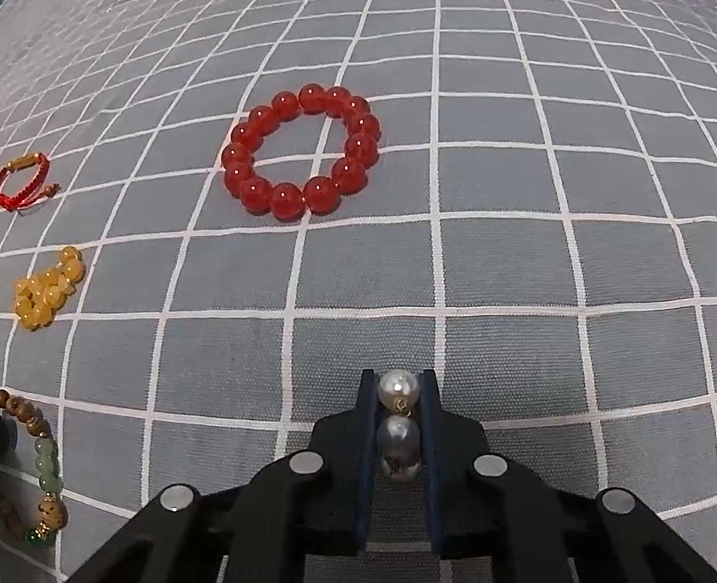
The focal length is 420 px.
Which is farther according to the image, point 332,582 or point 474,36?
point 474,36

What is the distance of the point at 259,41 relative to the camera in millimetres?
231

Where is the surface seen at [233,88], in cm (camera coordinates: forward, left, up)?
(20.5, 7.2, 11.2)

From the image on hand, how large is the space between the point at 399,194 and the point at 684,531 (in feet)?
0.52

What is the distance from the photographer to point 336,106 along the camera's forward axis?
17.7cm

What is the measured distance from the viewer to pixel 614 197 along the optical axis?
0.460 feet

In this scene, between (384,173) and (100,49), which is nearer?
(384,173)

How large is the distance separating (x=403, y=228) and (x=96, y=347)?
0.425 ft

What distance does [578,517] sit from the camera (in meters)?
0.06

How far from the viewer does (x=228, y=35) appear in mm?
245

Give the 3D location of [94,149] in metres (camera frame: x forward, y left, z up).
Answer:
(0.203, 0.160, 0.082)

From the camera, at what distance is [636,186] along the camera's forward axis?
0.462ft

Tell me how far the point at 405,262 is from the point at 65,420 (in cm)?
14.8

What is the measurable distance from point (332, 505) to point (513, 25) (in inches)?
10.63

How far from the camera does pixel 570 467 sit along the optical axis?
10.4 cm

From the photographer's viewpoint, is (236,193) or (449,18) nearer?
(236,193)

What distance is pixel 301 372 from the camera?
12.9 centimetres
